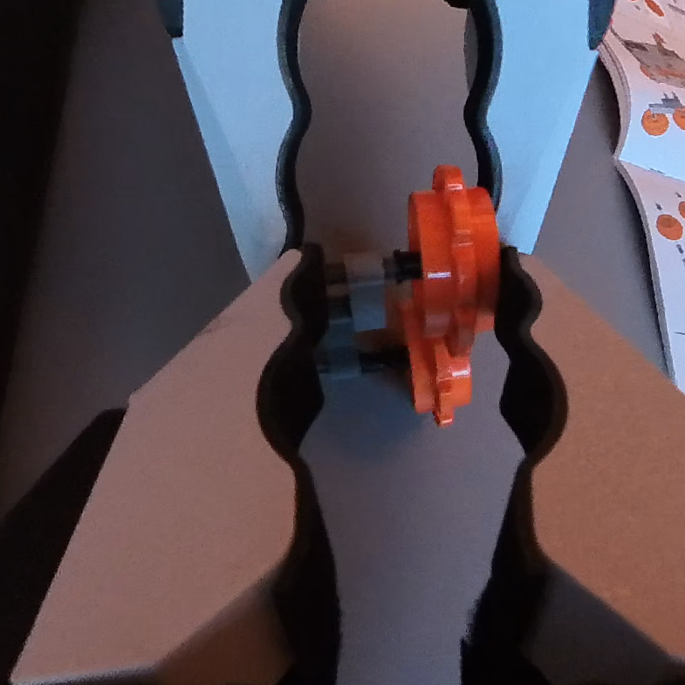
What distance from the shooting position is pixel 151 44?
21.1cm

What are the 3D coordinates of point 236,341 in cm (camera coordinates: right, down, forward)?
(-1.5, -0.1, 10.9)

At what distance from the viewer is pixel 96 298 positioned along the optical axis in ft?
0.575

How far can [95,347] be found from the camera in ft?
0.561

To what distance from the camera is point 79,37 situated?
0.202 metres

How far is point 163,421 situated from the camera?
95mm

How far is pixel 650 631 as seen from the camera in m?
0.064

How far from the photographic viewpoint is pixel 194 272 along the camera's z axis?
0.189m

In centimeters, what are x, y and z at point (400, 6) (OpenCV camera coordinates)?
(2.3, -13.2, 26.9)

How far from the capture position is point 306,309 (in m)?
0.123

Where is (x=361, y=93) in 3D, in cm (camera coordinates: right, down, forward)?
(0.8, -8.7, 24.1)

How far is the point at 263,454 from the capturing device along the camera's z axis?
3.46 inches
